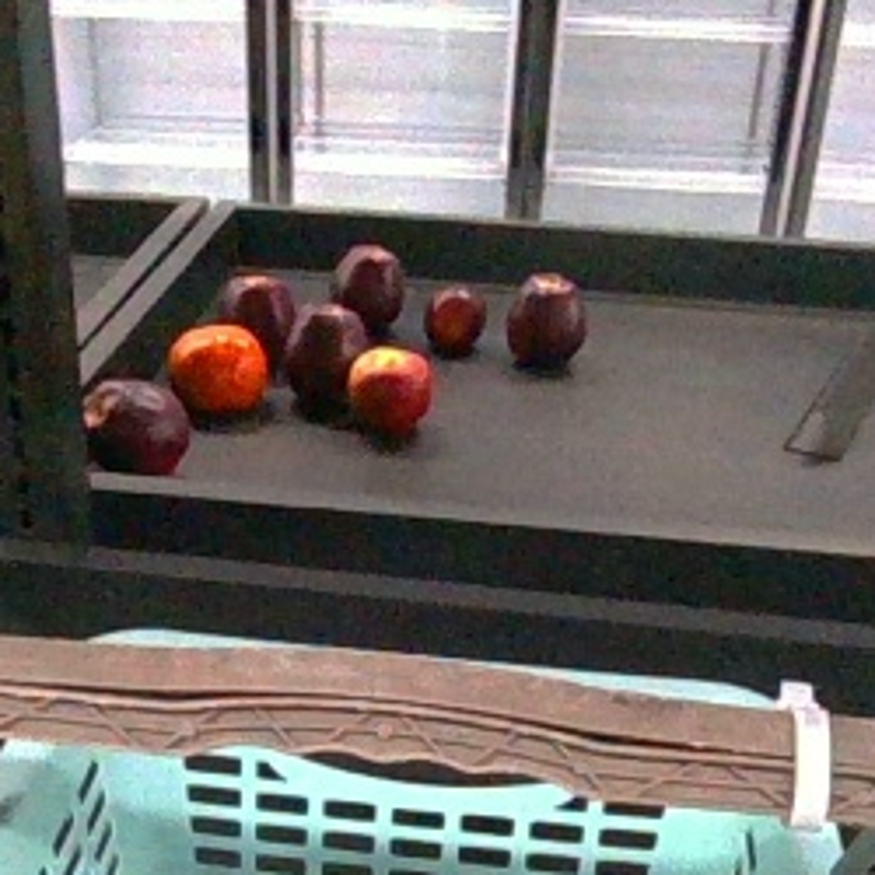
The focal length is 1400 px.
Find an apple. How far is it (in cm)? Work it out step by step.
Position in the image: (393, 386)
Edge pixels: (390, 348), (390, 435)
Size in pixels = 435 - 348 = 87 px
True size: about 7.6 cm
Depth = focal length * true size / size in pixels = 1400 * 7.6 / 87 = 122.3 cm
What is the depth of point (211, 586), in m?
0.846
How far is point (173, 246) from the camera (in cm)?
146.5
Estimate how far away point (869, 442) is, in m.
1.249
